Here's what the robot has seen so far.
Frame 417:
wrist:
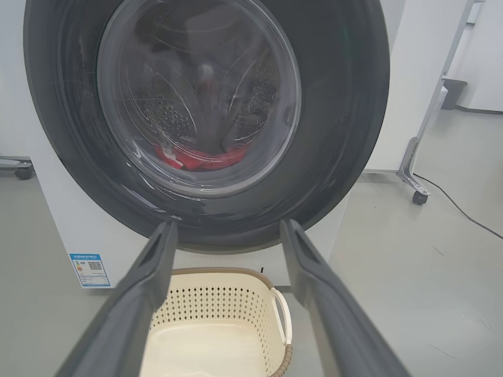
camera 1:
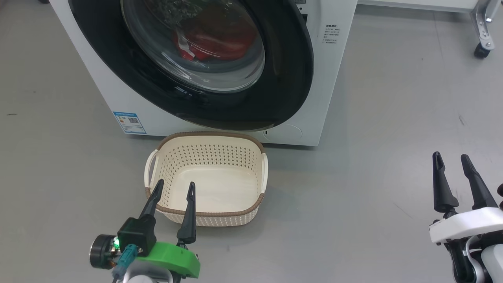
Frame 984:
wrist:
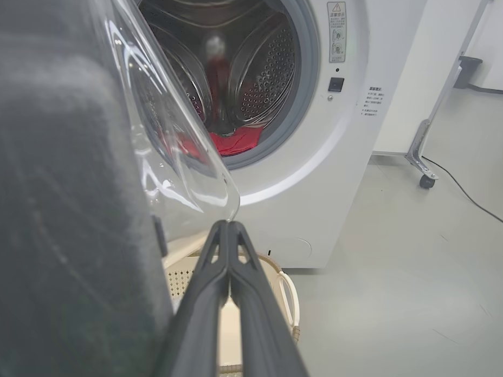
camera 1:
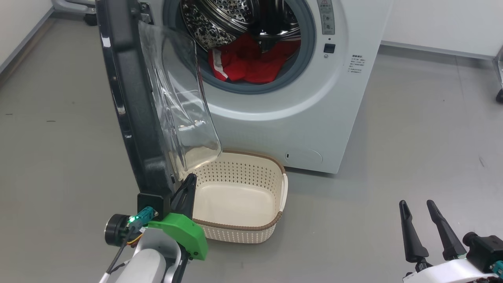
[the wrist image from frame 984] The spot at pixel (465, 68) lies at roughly 246.4 centimetres from the camera.
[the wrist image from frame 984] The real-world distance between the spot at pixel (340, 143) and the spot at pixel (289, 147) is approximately 8.4 centimetres.
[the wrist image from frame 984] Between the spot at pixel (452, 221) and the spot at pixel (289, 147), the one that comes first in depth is the spot at pixel (289, 147).
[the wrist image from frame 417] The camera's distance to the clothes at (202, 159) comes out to 48.8 centimetres.
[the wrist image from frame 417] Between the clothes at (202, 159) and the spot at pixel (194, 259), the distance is 21.9 centimetres.
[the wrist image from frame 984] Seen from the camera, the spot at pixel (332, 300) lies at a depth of 62.5 centimetres.
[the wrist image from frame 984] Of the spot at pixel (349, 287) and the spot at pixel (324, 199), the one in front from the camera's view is the spot at pixel (324, 199).
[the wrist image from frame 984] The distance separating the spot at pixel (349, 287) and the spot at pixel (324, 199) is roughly 26.9 centimetres.
